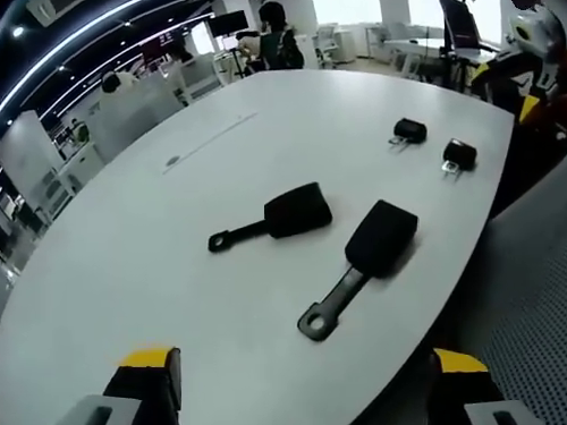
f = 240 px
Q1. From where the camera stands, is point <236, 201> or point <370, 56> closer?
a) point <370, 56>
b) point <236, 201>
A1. b)

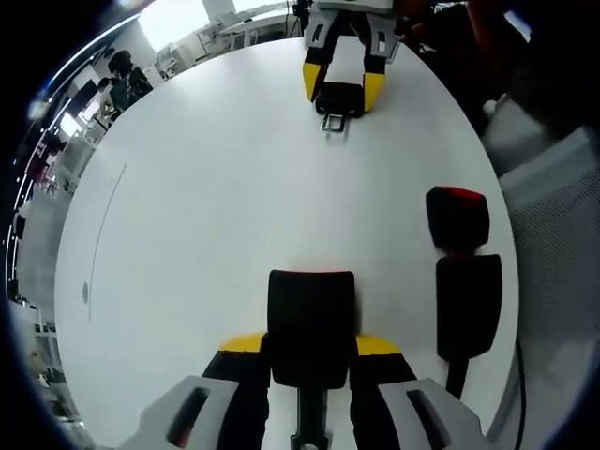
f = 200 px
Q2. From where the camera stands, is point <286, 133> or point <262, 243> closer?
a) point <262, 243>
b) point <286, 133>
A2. a)

